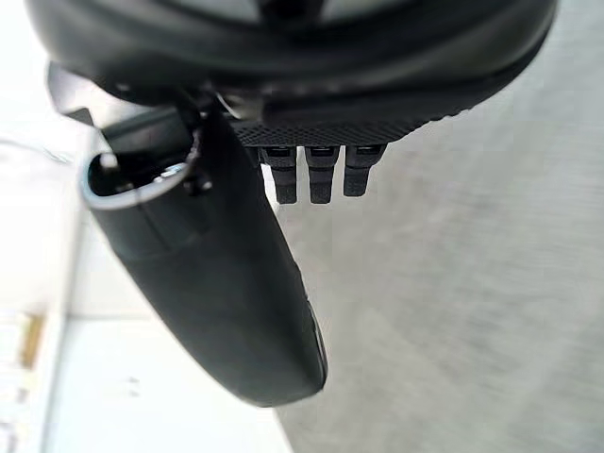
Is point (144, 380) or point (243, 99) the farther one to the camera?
point (144, 380)

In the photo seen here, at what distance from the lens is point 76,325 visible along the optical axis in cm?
104.8

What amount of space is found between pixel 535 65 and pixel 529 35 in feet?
2.50

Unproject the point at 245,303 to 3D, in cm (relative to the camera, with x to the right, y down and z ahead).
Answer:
(-1.3, 1.6, 6.3)

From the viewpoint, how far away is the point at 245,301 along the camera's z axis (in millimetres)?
63

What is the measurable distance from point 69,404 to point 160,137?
1.11 meters

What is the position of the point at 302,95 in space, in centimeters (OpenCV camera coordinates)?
(-0.1, -2.7, 5.8)

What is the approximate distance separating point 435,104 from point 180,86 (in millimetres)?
53

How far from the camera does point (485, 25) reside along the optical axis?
0.05m

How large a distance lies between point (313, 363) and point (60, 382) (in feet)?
3.73

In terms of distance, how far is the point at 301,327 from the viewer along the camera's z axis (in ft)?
0.25

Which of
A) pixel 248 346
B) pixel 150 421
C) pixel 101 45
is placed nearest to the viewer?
pixel 101 45

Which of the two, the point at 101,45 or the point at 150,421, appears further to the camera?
the point at 150,421

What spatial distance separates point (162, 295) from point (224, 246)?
16 mm

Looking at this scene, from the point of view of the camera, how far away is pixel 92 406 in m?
0.82

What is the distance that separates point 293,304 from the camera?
74mm

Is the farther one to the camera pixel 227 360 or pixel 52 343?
pixel 52 343

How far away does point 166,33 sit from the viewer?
4.3 centimetres

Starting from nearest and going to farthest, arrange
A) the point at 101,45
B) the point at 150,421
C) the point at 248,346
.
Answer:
the point at 101,45 → the point at 248,346 → the point at 150,421

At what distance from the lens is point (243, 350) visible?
0.07 m

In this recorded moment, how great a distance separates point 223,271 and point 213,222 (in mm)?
11

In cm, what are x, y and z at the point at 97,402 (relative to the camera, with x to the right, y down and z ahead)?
(-60.8, 49.8, 83.5)

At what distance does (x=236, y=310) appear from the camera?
0.206 feet
